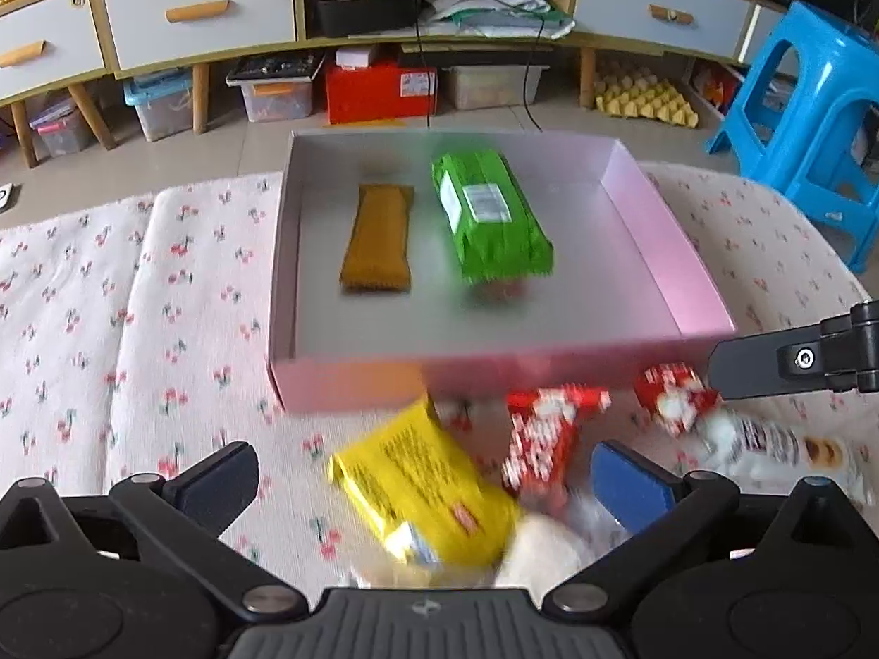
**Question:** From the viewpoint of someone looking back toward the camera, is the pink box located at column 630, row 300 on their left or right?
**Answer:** left

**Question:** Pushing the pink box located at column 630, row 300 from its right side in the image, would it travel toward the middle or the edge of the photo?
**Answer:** the middle

